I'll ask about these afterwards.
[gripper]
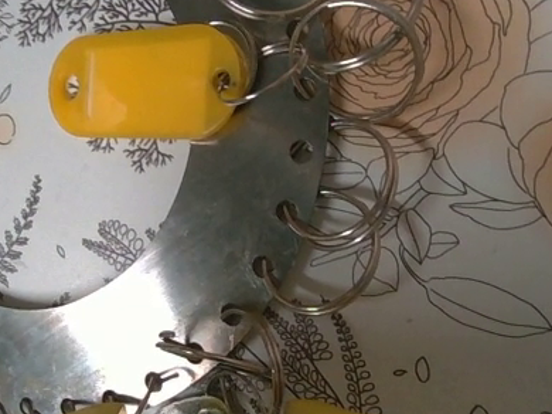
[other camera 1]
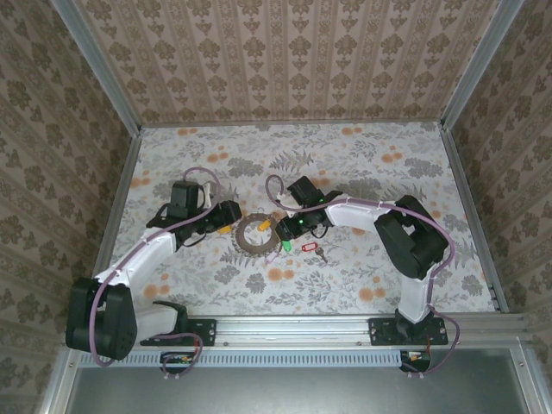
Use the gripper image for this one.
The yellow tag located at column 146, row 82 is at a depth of 11.0 cm.
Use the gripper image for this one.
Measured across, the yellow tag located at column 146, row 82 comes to 2.4 cm.
